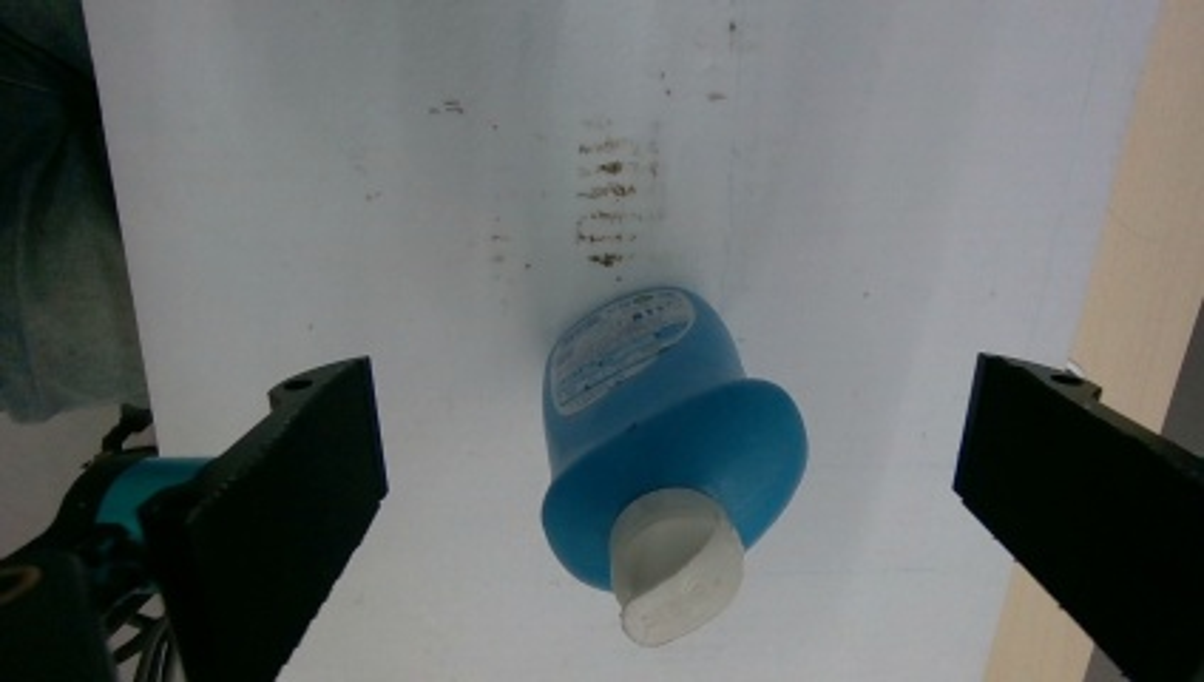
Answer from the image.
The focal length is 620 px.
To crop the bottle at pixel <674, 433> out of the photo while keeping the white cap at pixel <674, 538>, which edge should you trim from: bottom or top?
top
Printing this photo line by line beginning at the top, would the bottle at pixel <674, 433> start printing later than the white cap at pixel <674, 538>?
no
